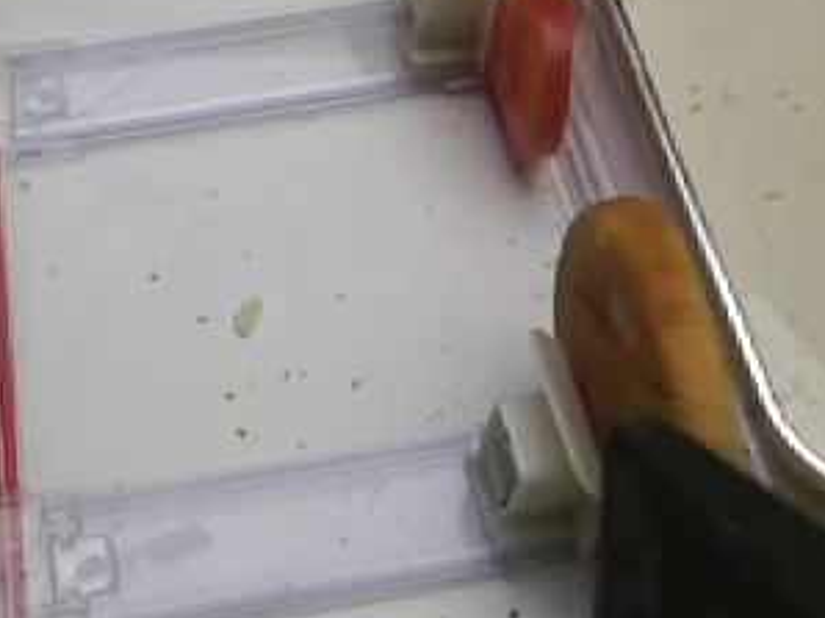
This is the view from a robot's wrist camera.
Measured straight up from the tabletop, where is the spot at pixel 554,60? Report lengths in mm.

about 51 mm

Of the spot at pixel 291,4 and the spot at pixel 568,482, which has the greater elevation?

the spot at pixel 568,482

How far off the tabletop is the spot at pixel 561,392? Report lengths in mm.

about 48 mm

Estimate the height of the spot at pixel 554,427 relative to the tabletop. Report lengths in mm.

about 43 mm

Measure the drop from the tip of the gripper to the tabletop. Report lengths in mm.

about 208 mm

